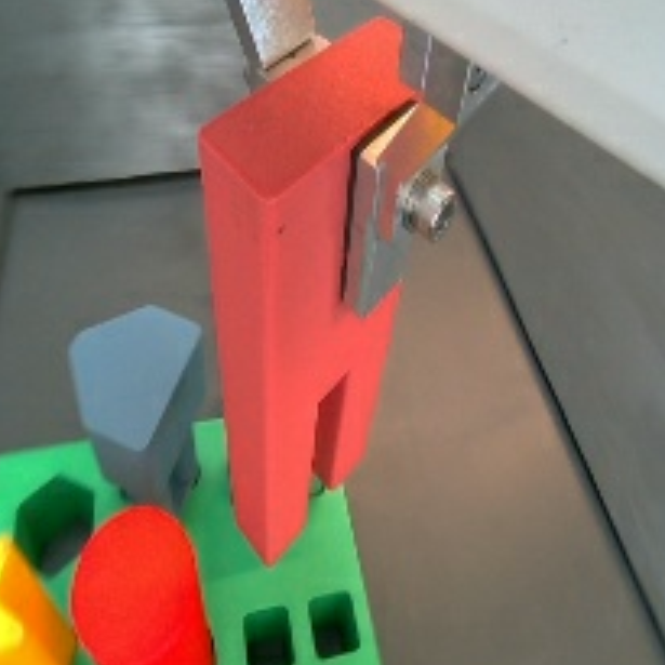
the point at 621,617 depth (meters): 0.37
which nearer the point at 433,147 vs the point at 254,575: point at 433,147
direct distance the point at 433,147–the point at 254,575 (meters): 0.24
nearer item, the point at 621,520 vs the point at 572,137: point at 621,520
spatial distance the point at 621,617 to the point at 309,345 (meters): 0.34
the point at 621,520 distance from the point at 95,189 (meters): 0.55
